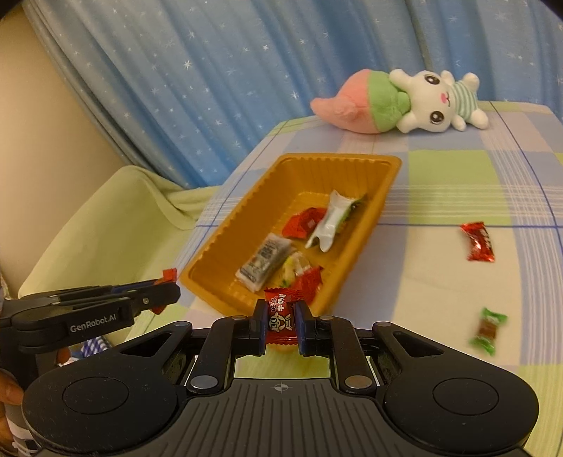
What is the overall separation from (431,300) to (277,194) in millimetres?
286

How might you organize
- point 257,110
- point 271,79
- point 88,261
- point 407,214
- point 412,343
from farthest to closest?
point 88,261 → point 257,110 → point 271,79 → point 407,214 → point 412,343

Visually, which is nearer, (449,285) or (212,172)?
(449,285)

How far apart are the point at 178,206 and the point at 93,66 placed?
87.8 centimetres

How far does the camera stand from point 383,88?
1.306ft

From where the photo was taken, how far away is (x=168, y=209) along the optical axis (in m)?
1.259

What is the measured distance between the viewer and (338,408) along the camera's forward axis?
0.158 feet

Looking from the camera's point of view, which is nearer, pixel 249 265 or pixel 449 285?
pixel 449 285

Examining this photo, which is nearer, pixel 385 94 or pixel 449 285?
pixel 449 285

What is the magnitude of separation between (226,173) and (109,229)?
63.1cm

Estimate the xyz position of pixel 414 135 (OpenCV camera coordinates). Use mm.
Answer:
(258, -208, 431)

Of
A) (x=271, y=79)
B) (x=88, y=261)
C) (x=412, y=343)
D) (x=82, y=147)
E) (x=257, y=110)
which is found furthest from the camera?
(x=82, y=147)

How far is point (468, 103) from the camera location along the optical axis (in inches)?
13.72

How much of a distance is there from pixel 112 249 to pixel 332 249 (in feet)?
3.761

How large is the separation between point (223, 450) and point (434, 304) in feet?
0.862

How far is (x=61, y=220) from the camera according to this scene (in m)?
1.026

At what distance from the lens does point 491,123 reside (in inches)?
14.08

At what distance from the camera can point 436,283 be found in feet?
0.815

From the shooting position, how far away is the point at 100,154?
1188mm

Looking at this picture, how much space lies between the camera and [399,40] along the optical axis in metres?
0.424

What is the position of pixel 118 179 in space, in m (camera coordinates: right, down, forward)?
(-0.830, -0.328, 1.130)

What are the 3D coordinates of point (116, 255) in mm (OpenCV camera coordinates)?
(-798, 58, 1099)

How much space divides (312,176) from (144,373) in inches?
15.62
